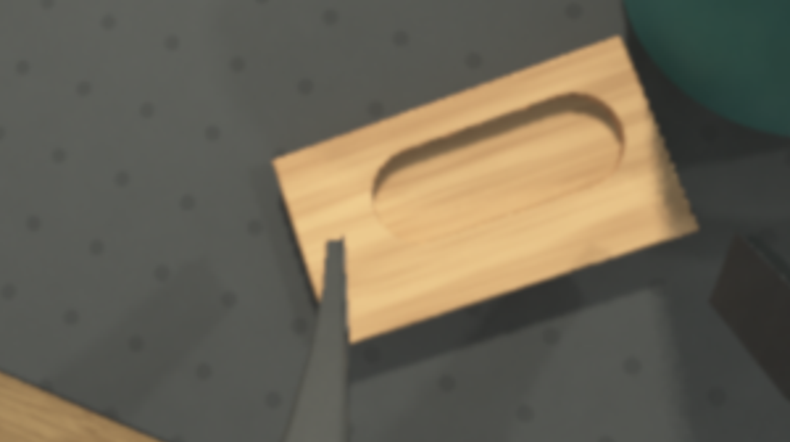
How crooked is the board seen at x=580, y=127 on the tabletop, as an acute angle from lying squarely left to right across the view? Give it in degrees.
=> 19
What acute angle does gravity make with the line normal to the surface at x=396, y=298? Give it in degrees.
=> 0
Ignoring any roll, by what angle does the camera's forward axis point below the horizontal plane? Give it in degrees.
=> 87
